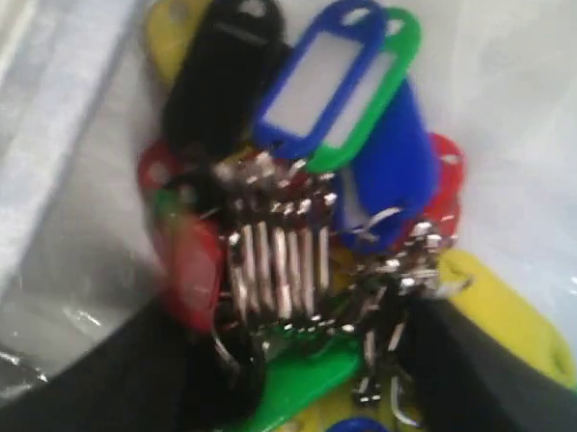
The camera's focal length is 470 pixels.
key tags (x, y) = [302, 181]
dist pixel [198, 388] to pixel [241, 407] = 1.0 centimetres.
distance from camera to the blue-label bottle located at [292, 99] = No blue-label bottle in this image.
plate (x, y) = Not in this picture.
